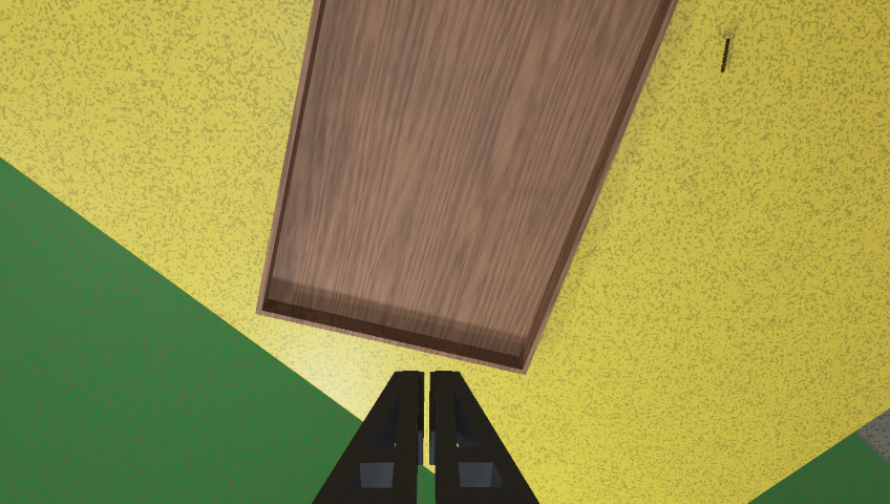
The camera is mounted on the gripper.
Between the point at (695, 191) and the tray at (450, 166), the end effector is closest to the tray.
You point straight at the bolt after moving 19 cm to the right and 4 cm up.
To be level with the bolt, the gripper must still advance 28 cm.
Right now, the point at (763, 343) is 42 cm from the gripper tips.
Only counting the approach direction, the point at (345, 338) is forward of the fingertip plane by 27 cm.
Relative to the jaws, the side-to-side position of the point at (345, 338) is 7 cm to the left.
